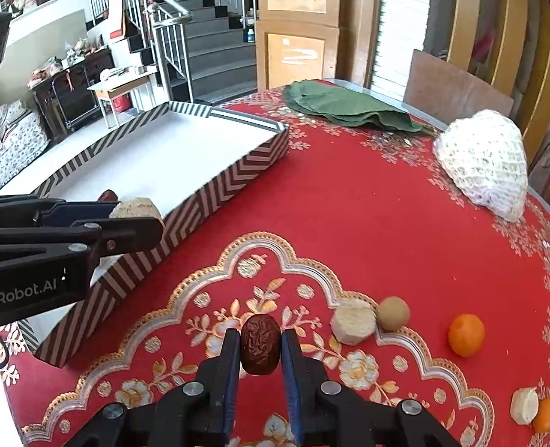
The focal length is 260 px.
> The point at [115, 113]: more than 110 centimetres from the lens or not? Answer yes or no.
yes
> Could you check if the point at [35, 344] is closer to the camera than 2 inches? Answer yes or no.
no
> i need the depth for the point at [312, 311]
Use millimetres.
180
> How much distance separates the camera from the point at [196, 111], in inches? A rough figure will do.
14
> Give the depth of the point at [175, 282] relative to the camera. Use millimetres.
192
